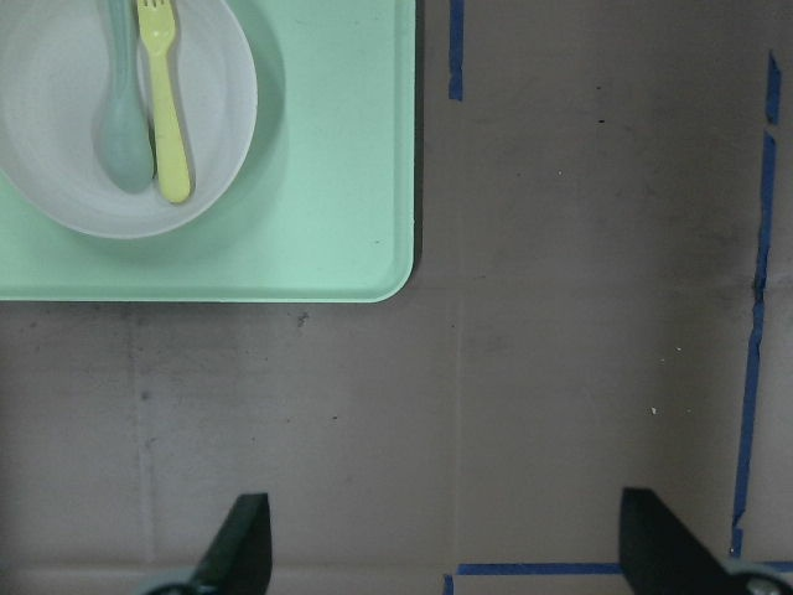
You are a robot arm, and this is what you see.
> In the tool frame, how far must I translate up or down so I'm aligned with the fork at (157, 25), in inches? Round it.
Shift 9in up.
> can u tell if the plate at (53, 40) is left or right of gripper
The plate at (53, 40)? left.
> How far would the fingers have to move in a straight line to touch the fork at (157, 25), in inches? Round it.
That's about 15in.
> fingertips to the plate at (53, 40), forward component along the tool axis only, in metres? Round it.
Close to 0.27m.
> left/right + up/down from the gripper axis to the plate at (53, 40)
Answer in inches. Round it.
Shift 10in left and 8in up.
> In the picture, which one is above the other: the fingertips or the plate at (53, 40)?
The plate at (53, 40) appears above the fingertips in the picture.
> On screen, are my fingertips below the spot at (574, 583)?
No.
